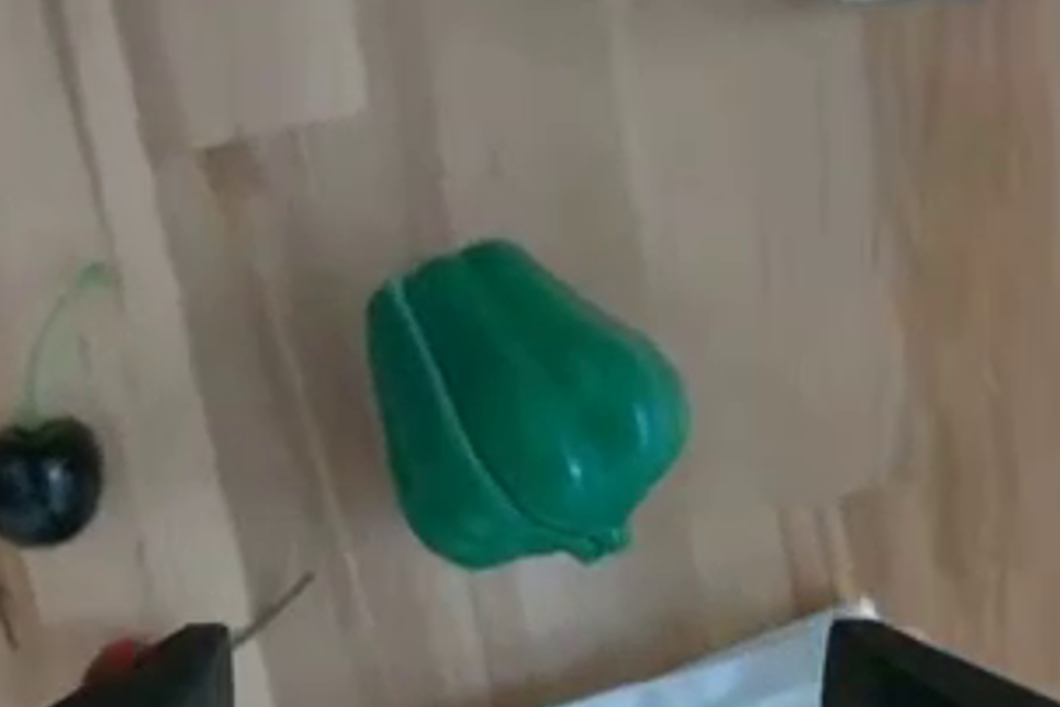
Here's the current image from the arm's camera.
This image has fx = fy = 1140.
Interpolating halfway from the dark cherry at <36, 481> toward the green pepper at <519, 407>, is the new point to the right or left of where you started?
Right
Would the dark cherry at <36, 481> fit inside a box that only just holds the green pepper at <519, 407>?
Yes
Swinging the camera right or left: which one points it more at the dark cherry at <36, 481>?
Left
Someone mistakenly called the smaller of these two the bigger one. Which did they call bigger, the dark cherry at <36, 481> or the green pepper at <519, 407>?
The dark cherry
